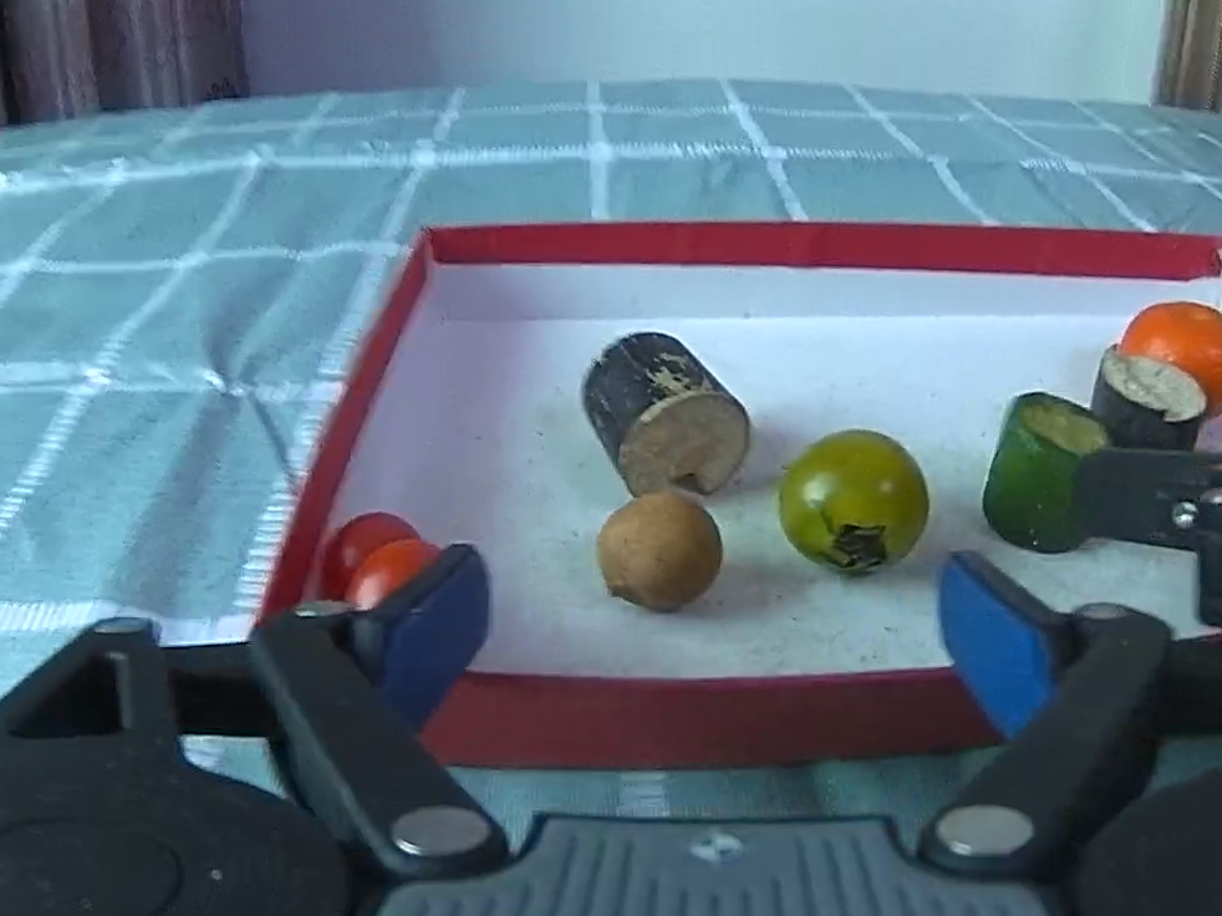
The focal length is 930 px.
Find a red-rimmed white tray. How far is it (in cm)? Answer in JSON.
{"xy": [690, 702], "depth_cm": 14.9}
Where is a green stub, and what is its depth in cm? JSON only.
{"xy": [1039, 467], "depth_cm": 21.4}
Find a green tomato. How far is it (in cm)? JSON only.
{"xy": [851, 500], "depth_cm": 20.0}
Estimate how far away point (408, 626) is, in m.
0.107
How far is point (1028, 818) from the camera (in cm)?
6.0
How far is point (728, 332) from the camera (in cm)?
30.9
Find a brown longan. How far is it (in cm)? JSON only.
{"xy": [660, 551], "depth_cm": 18.9}
